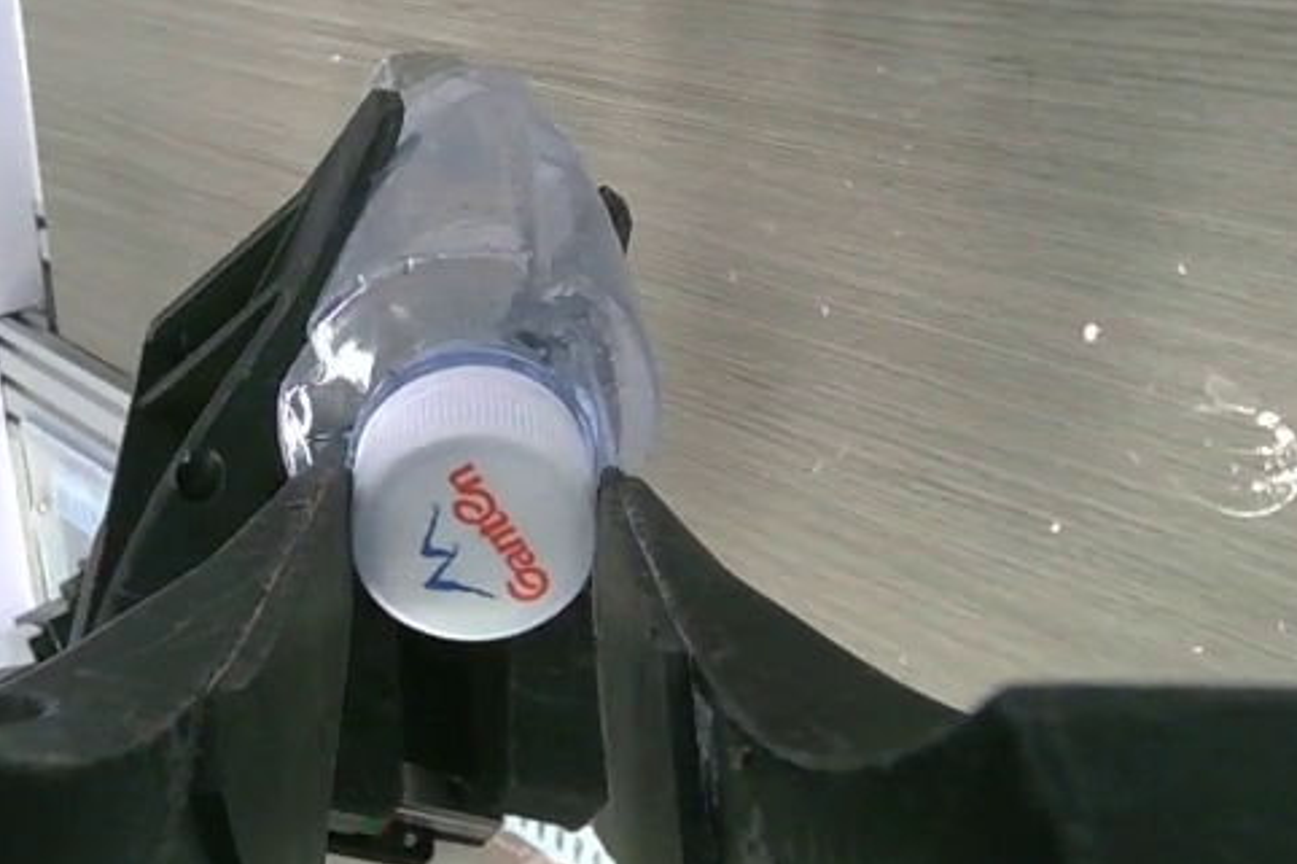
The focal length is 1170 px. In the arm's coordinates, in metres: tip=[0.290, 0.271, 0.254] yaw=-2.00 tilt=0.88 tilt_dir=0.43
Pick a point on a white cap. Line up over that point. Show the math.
White cap: pixel (469, 442)
Going straight down, the gripper lands at: (1080, 204)
Offset right in the picture ≈ 0.006 m, after correcting for the viewing angle (in raw pixels, the point is left of the landing spot)
Offset up in the picture ≈ 0.011 m, after correcting for the viewing angle (in raw pixels, the point is below the landing spot)
Picture right, in the arm's axes = (cos(yaw), sin(yaw)) = (cos(-2.00), sin(-2.00)) = (-0.416, -0.909)
Picture up, in the arm's axes = (-sin(yaw), cos(yaw)) = (0.909, -0.416)
Move = offset right × picture right + offset up × picture up = 0.006 × (-0.416, -0.909) + 0.011 × (0.909, -0.416) = (0.008, -0.010) m
Target = tip + move = (0.290, 0.271) + (0.008, -0.010) = (0.298, 0.261) m
Length of the move = √(0.008² + (-0.010)²) = 0.013 m
Lined up before the move (within 0.02 m)? 0.013 < 0.02, so yes
